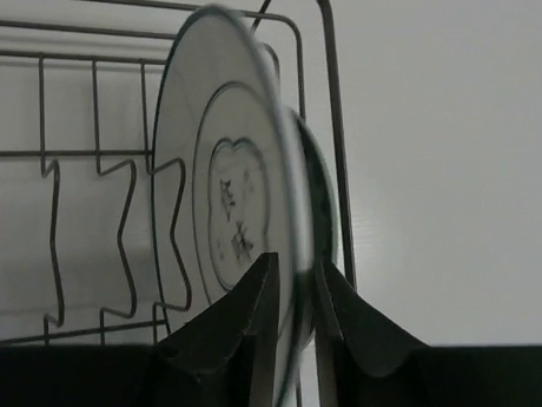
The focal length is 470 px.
Q1. Quick one: depth of pixel (12, 249) (centimetres)?
A1. 29.8

Q2. Out of pixel (480, 313) and pixel (40, 165), which one is the farther away?
A2. pixel (480, 313)

Q3. How distant is pixel (408, 67) from pixel (480, 313) (centimetres)?
A3. 22.4

